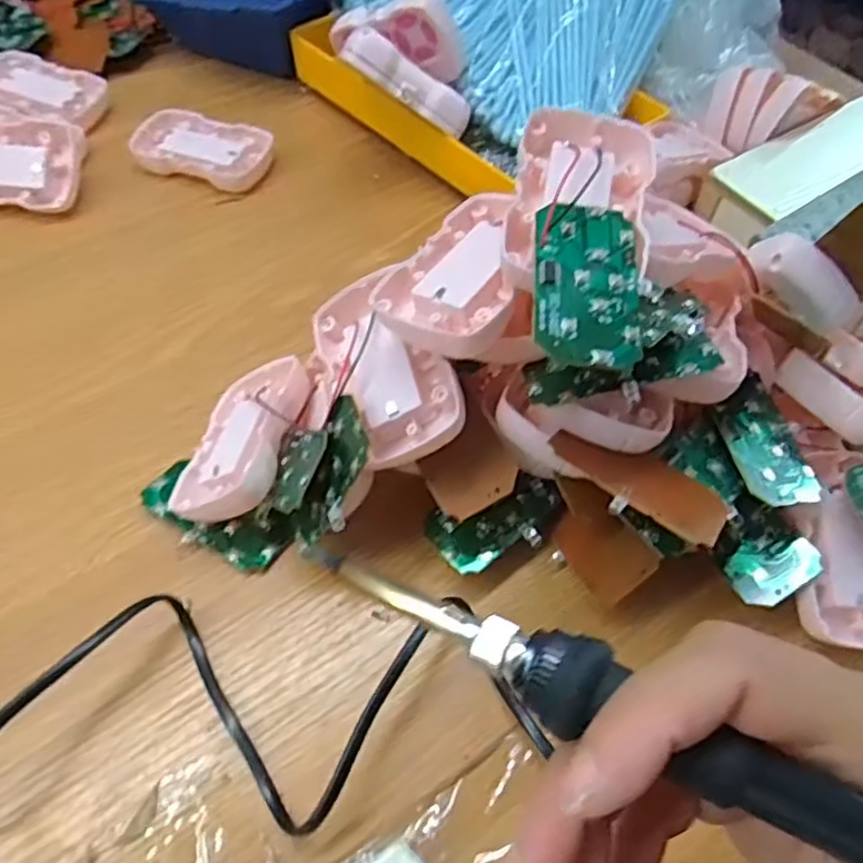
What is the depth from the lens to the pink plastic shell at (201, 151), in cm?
47.6
